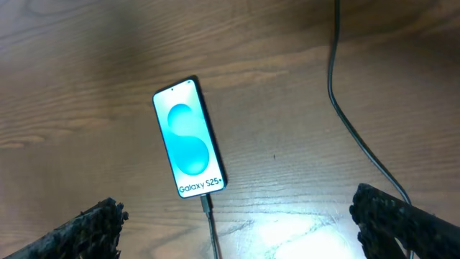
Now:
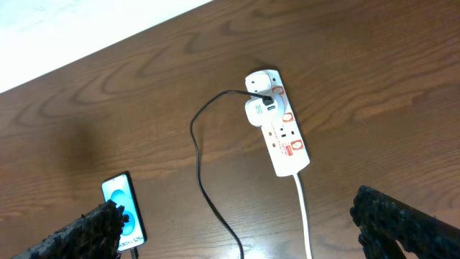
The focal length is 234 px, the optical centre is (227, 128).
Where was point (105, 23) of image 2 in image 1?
out of view
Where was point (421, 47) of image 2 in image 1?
out of view
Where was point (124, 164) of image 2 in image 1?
[189, 65]
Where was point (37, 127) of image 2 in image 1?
[55, 16]
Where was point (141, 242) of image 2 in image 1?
[219, 186]
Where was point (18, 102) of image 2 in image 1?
out of view
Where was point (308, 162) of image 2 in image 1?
out of view
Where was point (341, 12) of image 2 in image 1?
out of view
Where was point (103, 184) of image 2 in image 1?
[156, 97]
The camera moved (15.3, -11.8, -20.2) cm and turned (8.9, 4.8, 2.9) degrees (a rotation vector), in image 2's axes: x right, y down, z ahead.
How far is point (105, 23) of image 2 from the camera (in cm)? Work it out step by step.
Match in image 1: out of view, so can't triangulate
Estimated depth ≈ 52.0 cm
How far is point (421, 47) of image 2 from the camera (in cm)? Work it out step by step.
Match in image 1: out of view, so can't triangulate
Estimated depth ≈ 41.7 cm
